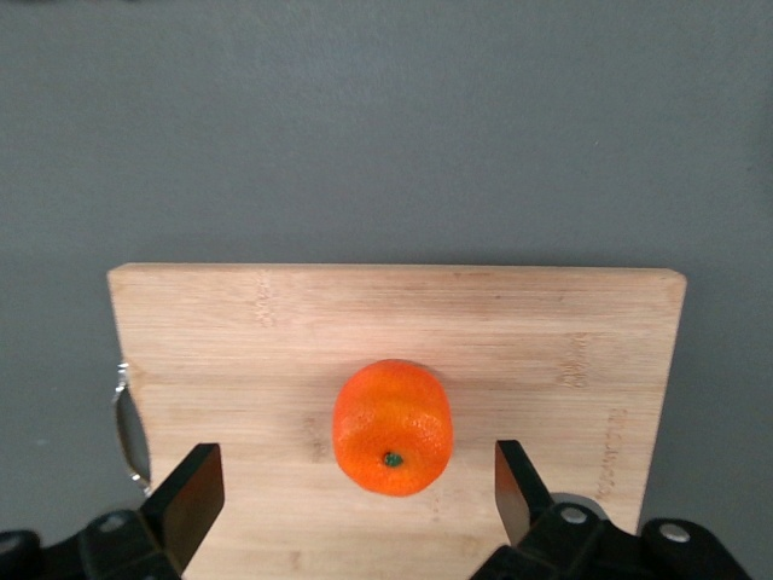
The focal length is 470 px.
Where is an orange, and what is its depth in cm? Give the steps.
Position in the image: (393, 431)
Opposite edges: (392, 360), (392, 494)
Size in the image = 494 - 360 = 134 px
Actual size ≈ 7.1 cm
Distance = focal length · actual size / size in the image = 470 · 7.1 / 134 = 24.9 cm
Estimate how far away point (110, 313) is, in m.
0.292
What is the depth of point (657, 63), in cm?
24.1
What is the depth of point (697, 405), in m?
0.297
